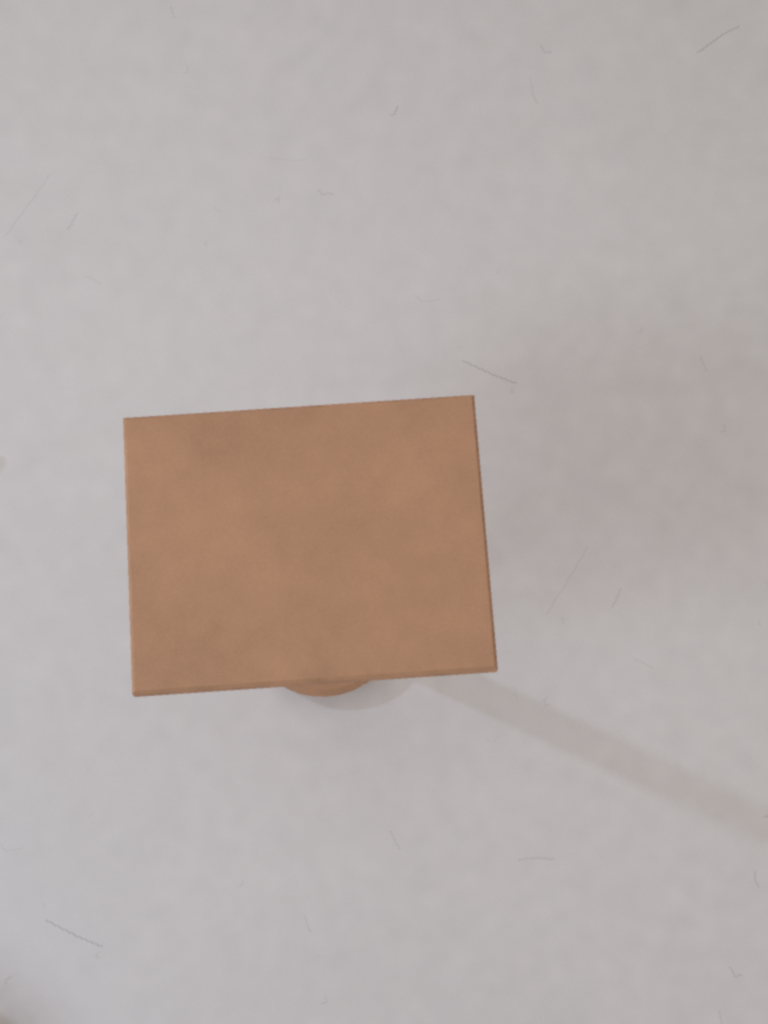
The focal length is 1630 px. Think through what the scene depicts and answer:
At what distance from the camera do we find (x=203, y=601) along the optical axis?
1.670 feet

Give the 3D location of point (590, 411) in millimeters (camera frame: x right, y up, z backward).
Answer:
(86, 42, -678)

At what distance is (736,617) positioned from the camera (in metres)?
0.657

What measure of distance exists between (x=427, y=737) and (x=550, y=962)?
0.098 metres

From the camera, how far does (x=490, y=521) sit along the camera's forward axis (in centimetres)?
66.6

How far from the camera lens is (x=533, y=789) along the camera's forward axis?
2.103 ft

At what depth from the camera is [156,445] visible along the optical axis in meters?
0.521

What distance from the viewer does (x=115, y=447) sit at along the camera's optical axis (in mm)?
673

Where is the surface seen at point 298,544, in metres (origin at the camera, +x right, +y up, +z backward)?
(-0.027, -0.010, -0.513)

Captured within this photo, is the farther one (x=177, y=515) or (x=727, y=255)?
(x=727, y=255)

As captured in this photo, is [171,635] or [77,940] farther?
[77,940]

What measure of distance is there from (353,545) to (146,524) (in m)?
0.066

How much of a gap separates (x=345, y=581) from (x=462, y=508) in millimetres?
44

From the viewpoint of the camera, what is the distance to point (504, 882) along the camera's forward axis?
63.3 cm

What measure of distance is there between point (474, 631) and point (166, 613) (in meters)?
0.096

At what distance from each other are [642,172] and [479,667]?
0.953ft

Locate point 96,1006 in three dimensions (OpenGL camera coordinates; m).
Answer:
(-0.110, -0.189, -0.621)

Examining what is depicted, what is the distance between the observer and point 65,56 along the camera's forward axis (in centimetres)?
71.5

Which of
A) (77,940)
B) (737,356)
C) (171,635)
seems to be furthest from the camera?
(737,356)

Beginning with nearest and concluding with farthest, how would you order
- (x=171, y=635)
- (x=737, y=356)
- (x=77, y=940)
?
(x=171, y=635) < (x=77, y=940) < (x=737, y=356)

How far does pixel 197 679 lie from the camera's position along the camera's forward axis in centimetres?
50.3

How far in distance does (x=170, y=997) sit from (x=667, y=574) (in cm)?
25.7
